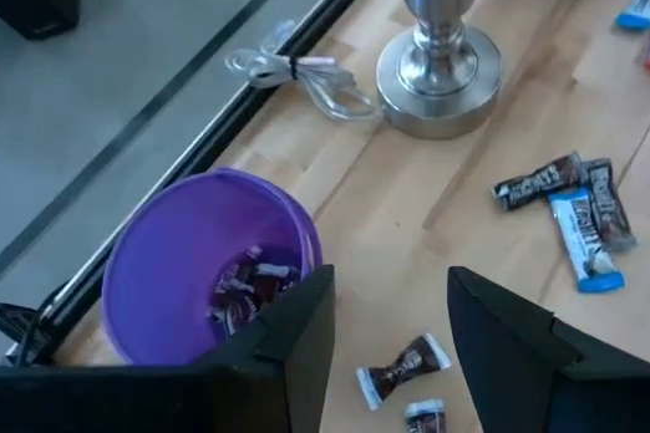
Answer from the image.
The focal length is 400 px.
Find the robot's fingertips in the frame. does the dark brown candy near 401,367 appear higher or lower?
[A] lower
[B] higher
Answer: A
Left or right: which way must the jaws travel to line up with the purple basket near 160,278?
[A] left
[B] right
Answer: A
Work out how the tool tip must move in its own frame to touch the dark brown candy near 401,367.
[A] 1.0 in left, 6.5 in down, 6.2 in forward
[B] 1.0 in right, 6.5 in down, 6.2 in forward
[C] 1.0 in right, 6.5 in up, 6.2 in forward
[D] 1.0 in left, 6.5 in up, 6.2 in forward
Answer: B
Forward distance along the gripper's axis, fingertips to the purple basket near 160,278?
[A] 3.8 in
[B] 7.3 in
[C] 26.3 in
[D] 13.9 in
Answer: B
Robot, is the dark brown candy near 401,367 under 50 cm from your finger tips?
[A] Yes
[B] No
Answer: A
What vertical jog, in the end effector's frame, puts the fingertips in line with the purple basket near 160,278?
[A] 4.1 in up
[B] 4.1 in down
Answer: B
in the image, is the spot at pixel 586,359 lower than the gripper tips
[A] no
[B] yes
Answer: B
